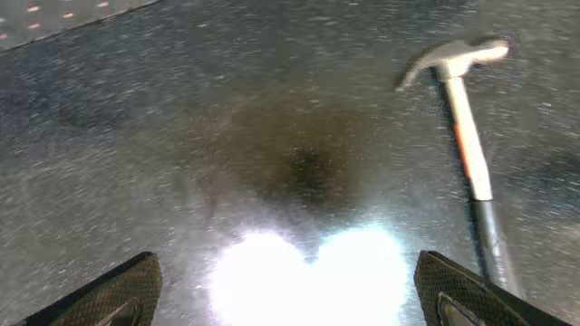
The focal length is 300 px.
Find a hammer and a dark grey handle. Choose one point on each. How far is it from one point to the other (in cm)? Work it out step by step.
Hammer: pixel (451, 58), depth ~ 18.1 cm
Dark grey handle: pixel (500, 271), depth ~ 19.1 cm
Offset across the image ~ 13.9 cm
Depth offset = 19.1 - 18.1 = 1.0 cm
Straight-line distance = sqrt(offset across the image**2 + depth offset**2) = sqrt(13.9**2 + 1.0**2) = 13.9 cm
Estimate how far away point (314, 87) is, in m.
0.204
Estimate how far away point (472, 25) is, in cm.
19.5
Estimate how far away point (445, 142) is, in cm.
19.6
